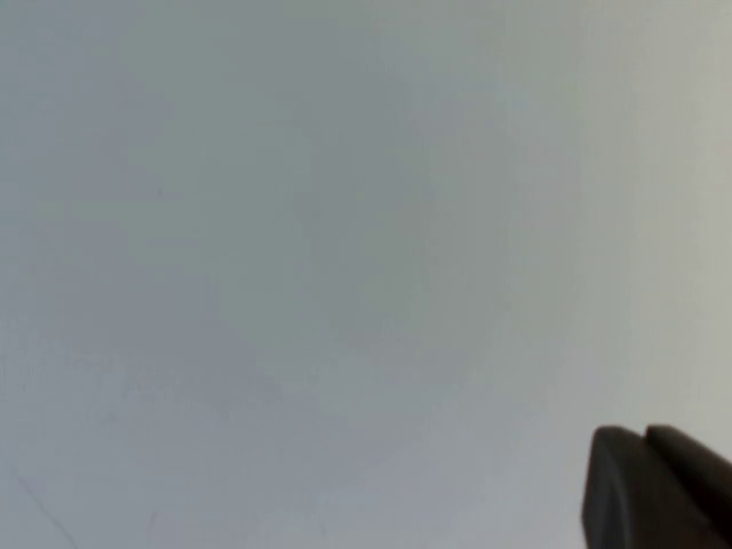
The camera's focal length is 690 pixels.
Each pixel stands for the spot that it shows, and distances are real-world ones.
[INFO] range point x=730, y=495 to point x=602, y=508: 2.3 cm
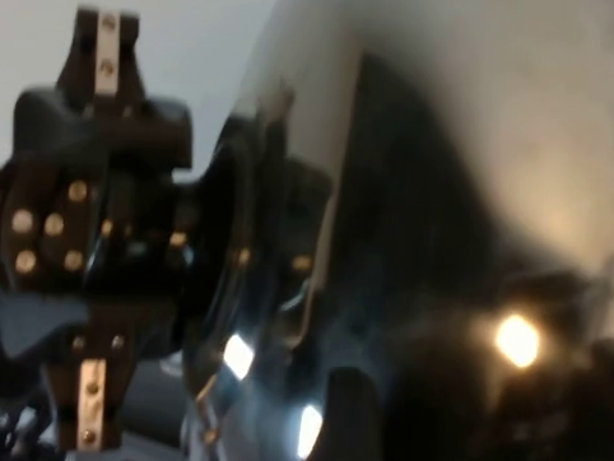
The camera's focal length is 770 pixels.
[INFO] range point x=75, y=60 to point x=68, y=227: 5.9 cm
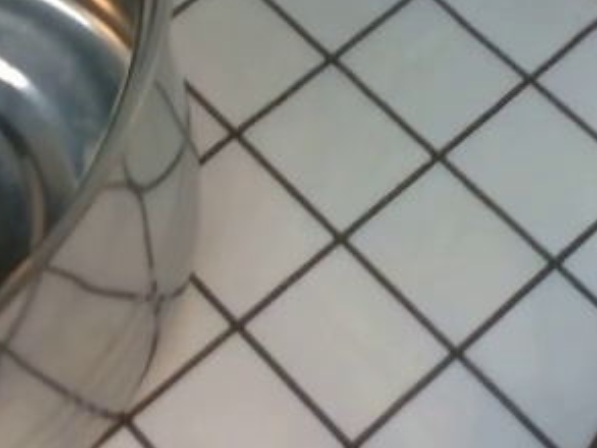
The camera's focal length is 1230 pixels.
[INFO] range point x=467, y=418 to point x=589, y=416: 3.4 cm
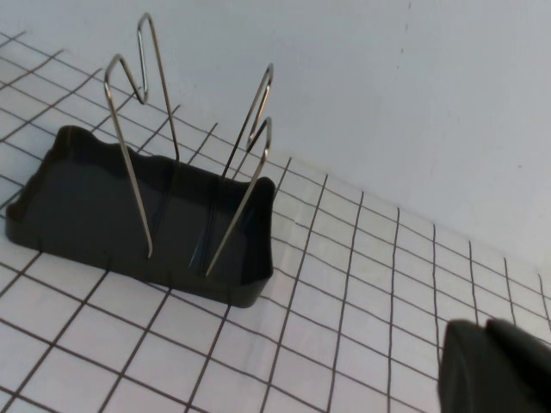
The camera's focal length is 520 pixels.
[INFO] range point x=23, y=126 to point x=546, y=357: 50.0 cm
